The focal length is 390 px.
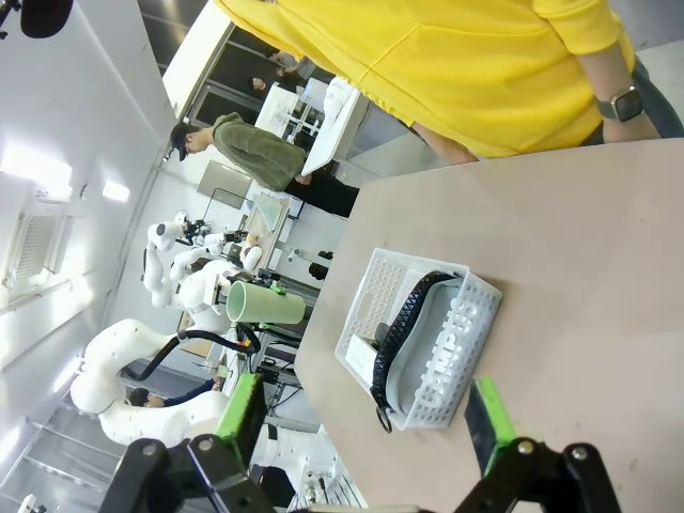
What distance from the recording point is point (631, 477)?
20.1cm

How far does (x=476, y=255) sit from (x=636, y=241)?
0.713 feet

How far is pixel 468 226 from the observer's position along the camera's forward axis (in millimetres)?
502

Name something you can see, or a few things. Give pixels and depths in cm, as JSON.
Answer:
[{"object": "pouch", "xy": [421, 340], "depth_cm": 40.3}]

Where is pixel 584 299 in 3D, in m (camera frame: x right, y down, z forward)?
(0.226, 0.028, 0.302)

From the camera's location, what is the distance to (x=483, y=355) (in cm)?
39.9

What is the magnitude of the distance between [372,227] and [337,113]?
1.618 feet

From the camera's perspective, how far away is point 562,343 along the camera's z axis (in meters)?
0.310

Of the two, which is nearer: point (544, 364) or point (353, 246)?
point (544, 364)

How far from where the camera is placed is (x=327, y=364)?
77.4cm

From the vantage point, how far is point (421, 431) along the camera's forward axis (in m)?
0.453

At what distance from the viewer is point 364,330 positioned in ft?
1.904

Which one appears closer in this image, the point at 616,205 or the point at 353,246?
the point at 616,205

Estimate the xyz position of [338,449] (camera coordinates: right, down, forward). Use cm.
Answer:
(0.7, 31.1, 62.2)

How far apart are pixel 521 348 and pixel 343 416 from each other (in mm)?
379

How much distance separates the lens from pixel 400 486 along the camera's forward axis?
0.447 meters

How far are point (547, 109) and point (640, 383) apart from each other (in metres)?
0.279

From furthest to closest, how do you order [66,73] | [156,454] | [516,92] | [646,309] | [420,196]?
[66,73] → [420,196] → [516,92] → [646,309] → [156,454]
